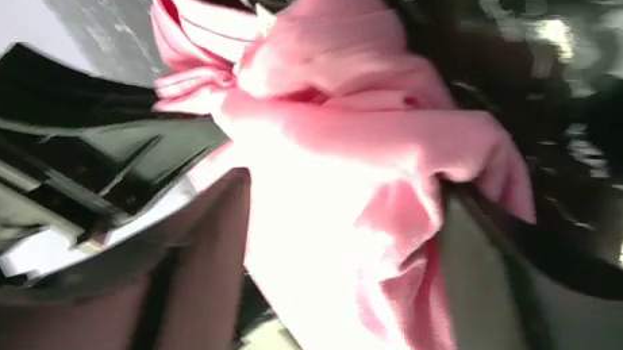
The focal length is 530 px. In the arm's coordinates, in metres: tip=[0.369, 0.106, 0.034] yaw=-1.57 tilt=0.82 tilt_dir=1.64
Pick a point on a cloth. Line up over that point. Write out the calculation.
Cloth: at (346, 129)
Going straight down, the gripper lands at: (340, 176)
Offset right in the picture ≈ 0.002 m
Offset up in the picture ≈ 0.024 m
Picture right, in the arm's axes = (cos(yaw), sin(yaw)) = (cos(-1.57), sin(-1.57)) = (0.001, -1.000)
Picture up, in the arm's axes = (-sin(yaw), cos(yaw)) = (1.000, 0.001)
Move = offset right × picture right + offset up × picture up = 0.002 × (0.001, -1.000) + 0.024 × (1.000, 0.001) = (0.024, -0.002) m
Goal = tip + move = (0.369, 0.106) + (0.024, -0.002) = (0.393, 0.104) m
Length of the move = √(0.024² + (-0.002)²) = 0.024 m
Lined up already (within 0.02 m)? 0.024 ≥ 0.02, so no
